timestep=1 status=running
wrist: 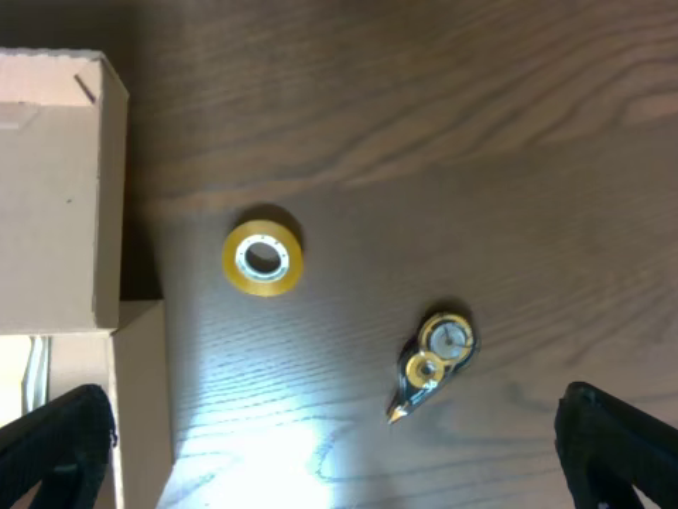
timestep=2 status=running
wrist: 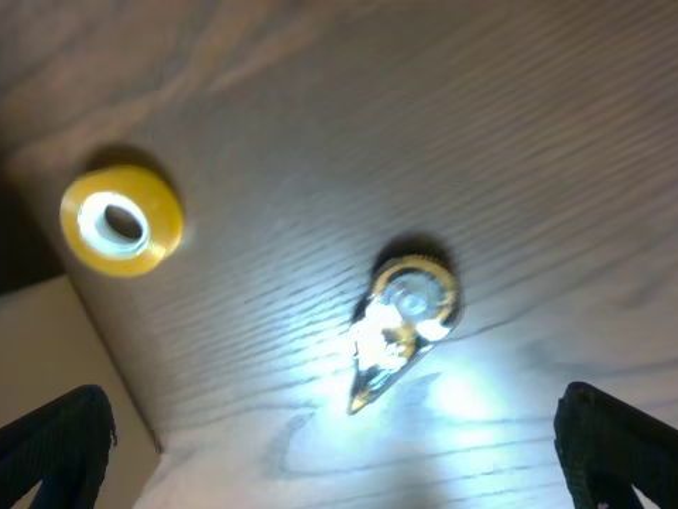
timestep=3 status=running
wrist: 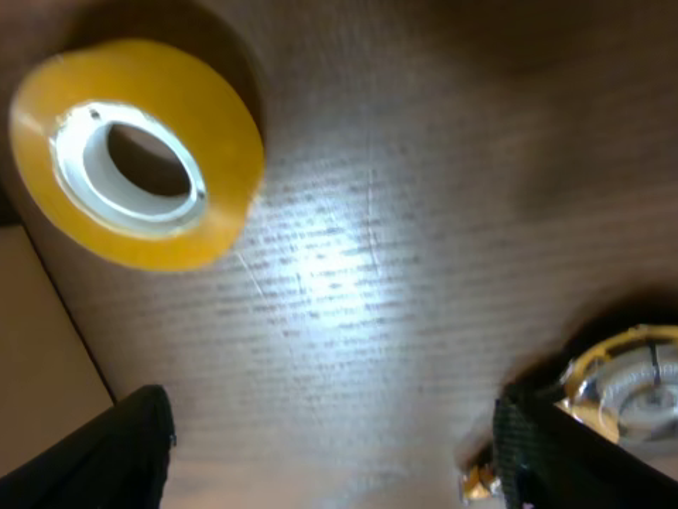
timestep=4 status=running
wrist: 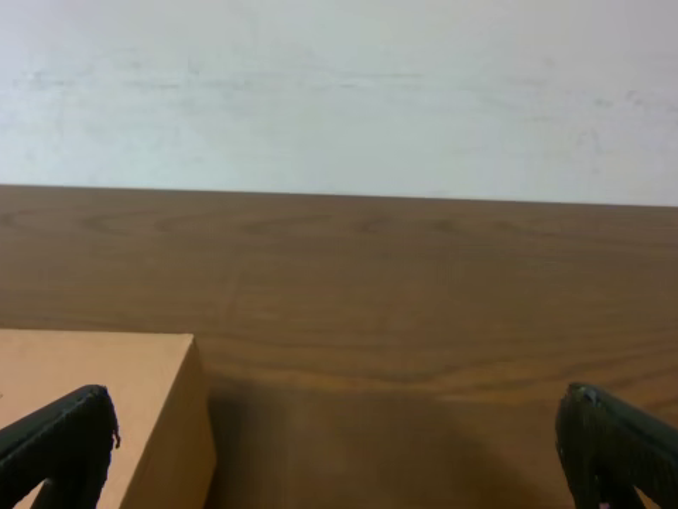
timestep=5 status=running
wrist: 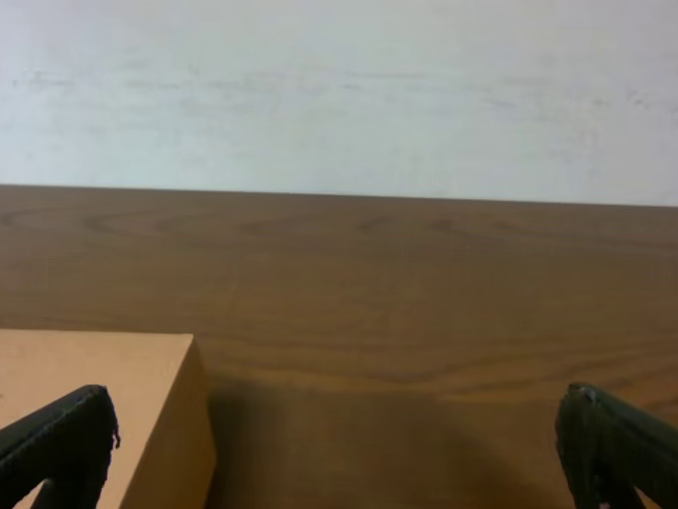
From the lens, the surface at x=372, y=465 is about 27.3 cm away.
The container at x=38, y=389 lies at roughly 19.7 cm from the camera.
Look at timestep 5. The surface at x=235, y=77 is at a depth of 55.5 cm.
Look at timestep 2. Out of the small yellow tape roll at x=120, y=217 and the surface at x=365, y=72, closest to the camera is the surface at x=365, y=72.
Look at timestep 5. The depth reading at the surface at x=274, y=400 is 31.5 cm.
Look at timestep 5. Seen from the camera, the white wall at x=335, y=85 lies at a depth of 55.3 cm.
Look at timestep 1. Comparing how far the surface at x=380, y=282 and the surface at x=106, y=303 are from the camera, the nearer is the surface at x=106, y=303.
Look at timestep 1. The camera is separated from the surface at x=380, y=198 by 34.3 cm.
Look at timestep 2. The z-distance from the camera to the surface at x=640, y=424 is 7.5 cm.
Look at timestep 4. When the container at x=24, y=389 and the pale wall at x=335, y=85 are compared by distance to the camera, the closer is the container.
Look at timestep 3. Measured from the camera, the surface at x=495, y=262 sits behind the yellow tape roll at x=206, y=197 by 2.1 cm.
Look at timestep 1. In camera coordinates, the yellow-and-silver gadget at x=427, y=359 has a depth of 34.7 cm.
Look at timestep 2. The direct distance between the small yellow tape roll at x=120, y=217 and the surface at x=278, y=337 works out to 10.7 cm.
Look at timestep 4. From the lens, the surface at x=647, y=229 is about 54.0 cm away.
